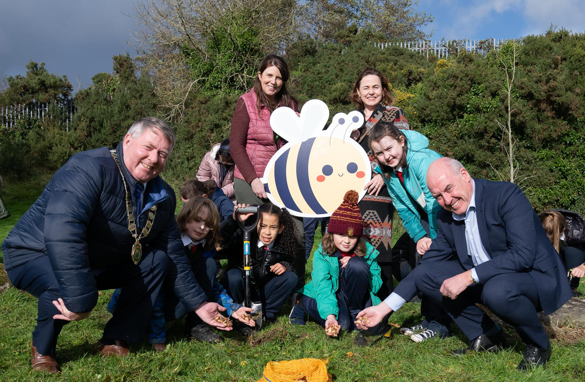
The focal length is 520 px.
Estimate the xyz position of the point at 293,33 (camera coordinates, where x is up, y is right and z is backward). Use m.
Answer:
(7.08, 0.07, -23.55)

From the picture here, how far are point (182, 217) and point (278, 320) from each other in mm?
1334

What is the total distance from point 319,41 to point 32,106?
41.6 ft

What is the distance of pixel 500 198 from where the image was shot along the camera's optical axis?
355 cm

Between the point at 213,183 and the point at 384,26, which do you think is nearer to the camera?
the point at 213,183

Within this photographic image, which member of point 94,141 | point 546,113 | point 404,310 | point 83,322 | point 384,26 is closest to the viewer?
point 83,322

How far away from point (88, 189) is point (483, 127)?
39.1 ft

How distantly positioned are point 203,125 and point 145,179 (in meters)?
14.8

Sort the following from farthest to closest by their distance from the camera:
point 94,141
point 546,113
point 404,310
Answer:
1. point 94,141
2. point 546,113
3. point 404,310

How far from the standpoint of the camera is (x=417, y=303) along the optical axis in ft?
18.5

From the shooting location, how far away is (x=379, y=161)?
4.69 m

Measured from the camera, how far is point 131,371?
11.3 feet

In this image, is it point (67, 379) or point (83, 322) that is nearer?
point (67, 379)

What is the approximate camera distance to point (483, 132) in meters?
13.4

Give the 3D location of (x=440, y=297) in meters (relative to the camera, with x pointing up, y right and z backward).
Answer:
(-0.81, 1.14, -3.88)

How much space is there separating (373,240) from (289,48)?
19.8 metres

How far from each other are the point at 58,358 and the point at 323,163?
10.2ft

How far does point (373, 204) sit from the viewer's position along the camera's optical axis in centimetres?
500

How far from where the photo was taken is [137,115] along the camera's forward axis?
2015 centimetres

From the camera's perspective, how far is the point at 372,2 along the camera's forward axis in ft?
106

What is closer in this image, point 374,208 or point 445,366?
point 445,366

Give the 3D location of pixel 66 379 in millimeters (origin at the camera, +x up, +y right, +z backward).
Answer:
(-1185, -1416, -3206)

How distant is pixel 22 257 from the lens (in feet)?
11.6
